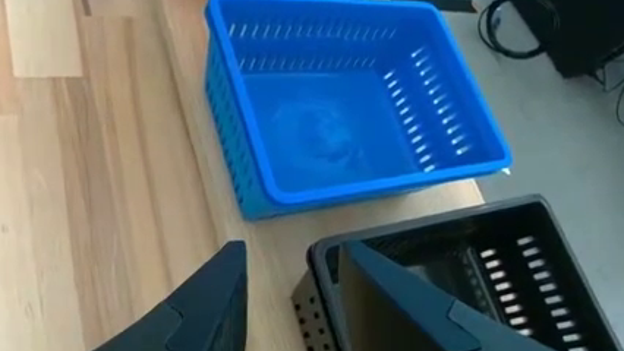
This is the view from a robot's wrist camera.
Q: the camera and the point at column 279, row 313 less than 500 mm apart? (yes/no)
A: Yes
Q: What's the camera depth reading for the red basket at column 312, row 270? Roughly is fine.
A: Not visible
